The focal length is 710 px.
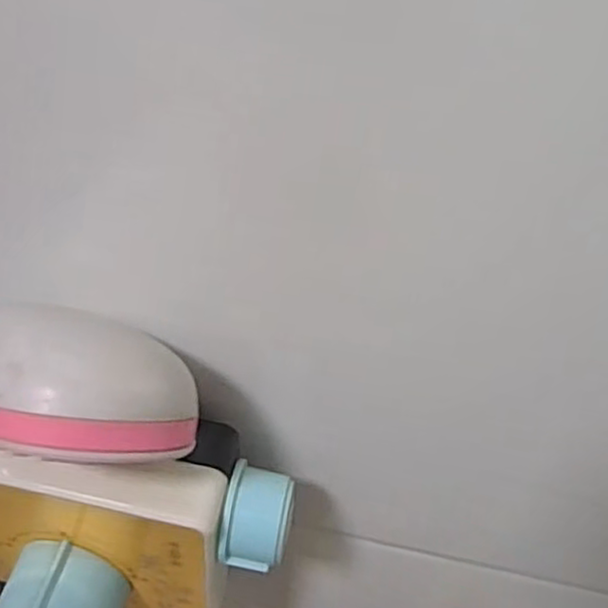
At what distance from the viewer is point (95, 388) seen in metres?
0.219

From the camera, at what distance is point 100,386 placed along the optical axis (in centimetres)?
22.0

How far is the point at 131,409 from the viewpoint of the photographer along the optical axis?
0.738 ft

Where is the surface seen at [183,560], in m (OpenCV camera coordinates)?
(-0.046, 0.096, 0.256)

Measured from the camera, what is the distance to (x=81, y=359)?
219 millimetres

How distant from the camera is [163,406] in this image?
231 millimetres

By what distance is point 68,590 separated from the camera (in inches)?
10.01

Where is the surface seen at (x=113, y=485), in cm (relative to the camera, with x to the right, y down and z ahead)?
(-6.9, 6.6, 24.3)

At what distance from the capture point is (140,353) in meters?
0.233

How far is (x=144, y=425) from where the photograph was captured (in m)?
0.227

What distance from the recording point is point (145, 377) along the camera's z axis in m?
0.231
